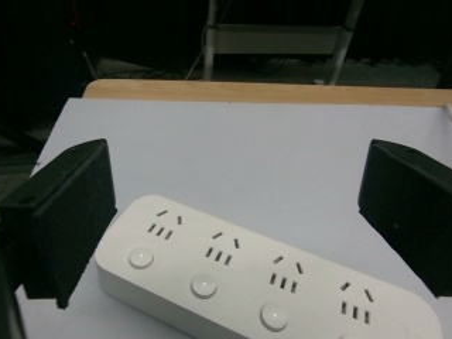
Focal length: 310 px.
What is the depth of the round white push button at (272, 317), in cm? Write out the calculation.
Real size: about 1.4 cm
Edge pixels: (261, 312), (285, 324)
Size in pixels = sqrt((285 - 261)^2 + (324 - 312)^2) = 27 px
Depth = focal length * real size / size in pixels = 310 * 1.4 / 27 = 16.1 cm
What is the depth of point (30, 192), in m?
0.070
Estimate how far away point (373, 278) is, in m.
0.194
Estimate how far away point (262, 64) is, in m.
2.238
